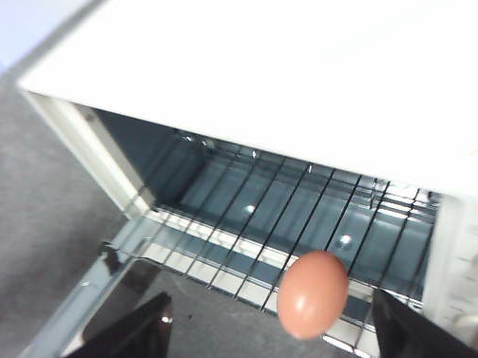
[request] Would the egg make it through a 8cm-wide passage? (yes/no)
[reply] yes
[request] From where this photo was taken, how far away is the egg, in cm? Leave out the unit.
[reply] 26
